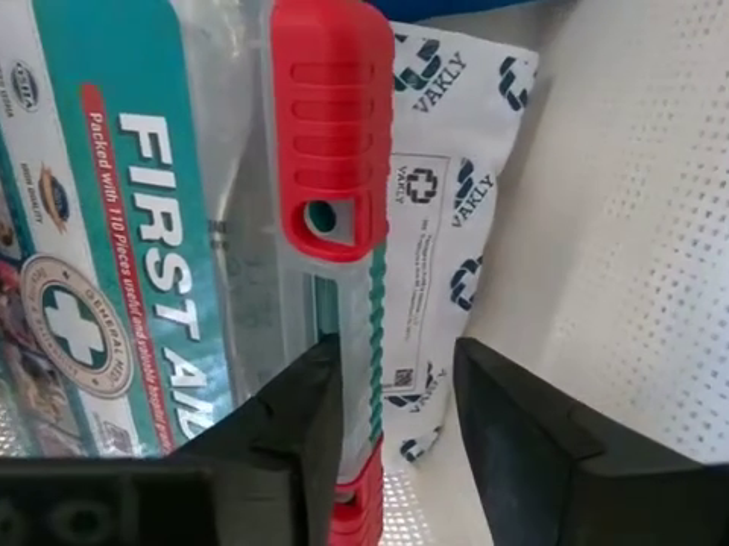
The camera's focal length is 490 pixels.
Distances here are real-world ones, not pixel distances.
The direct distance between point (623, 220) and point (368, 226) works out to 0.095 meters.
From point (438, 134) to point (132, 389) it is 0.124 meters.
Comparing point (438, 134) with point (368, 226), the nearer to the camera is point (368, 226).
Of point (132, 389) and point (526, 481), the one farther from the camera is point (132, 389).
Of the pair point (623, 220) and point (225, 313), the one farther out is point (623, 220).
